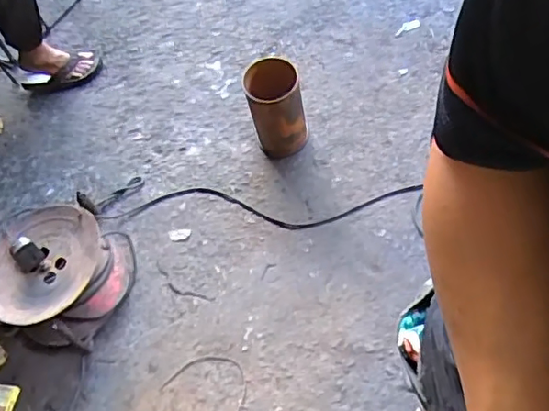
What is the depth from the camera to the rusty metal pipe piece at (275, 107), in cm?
149.9
